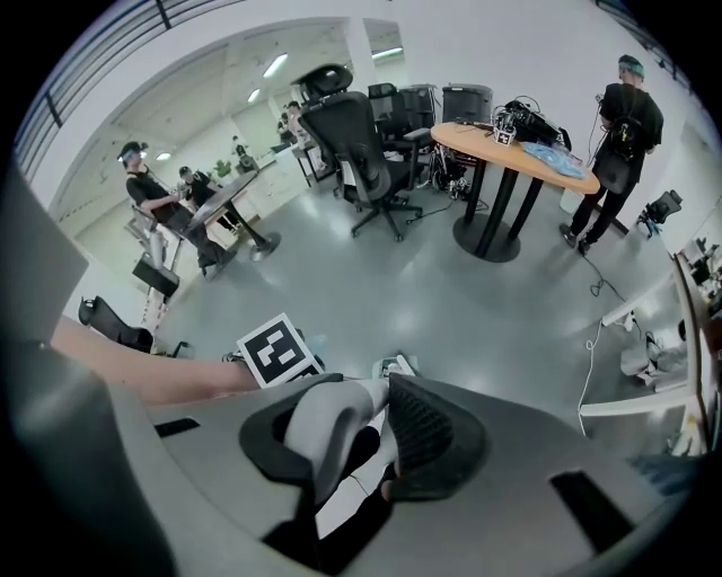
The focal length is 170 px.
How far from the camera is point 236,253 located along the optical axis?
1893mm

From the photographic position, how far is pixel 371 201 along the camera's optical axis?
1.069m

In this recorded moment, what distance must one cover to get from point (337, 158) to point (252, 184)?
16.320 feet

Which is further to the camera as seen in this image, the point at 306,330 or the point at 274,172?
the point at 274,172

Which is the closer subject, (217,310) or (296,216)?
(217,310)

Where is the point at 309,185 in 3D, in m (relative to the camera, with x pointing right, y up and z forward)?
(-0.928, 1.772, 2.531)

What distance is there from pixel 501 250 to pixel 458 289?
0.551 m

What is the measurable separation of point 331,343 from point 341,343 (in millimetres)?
69

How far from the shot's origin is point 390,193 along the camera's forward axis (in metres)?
1.037

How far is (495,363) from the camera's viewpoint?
2.559ft

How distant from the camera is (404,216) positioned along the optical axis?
151.8 centimetres

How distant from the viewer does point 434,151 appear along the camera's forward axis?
4.669ft

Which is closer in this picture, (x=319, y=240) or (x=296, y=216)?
(x=319, y=240)

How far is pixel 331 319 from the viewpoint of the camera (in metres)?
1.137

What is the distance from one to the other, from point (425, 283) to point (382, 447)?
1020 millimetres

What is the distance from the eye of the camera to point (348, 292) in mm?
1218

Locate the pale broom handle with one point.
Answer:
(325, 427)

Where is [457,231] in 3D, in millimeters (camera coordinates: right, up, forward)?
(779, 500, 1299)
